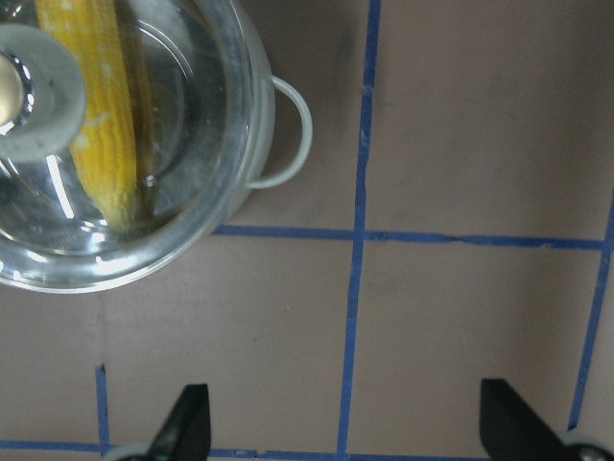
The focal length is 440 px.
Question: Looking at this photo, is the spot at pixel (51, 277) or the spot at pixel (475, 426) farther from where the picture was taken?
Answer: the spot at pixel (475, 426)

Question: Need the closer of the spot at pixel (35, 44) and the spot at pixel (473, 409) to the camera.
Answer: Closer: the spot at pixel (35, 44)

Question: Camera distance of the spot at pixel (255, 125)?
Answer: Close to 27.6 cm.

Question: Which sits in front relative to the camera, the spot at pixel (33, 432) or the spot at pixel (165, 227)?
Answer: the spot at pixel (165, 227)

